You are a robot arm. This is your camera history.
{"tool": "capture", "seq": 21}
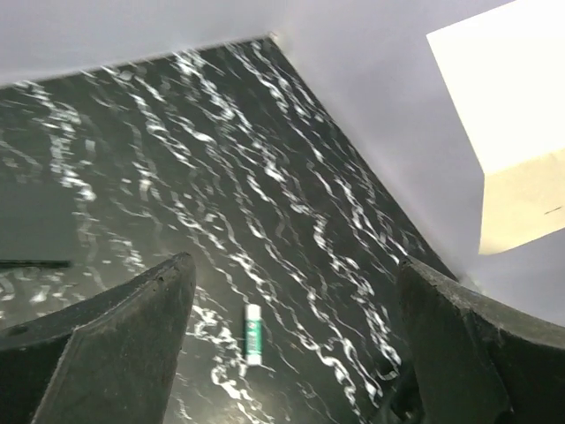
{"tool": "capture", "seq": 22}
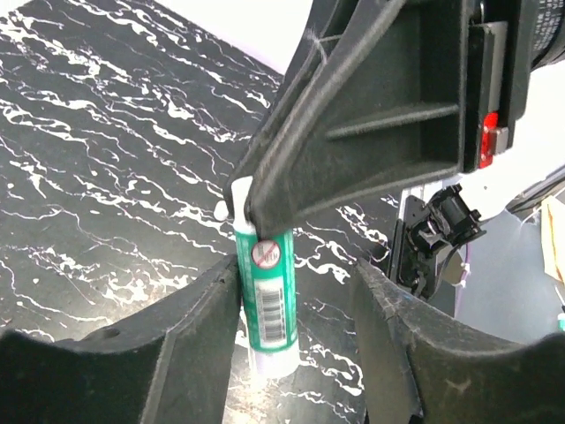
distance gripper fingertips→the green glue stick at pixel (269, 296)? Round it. 2 centimeters
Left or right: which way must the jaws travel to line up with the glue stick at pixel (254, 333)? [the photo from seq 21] left
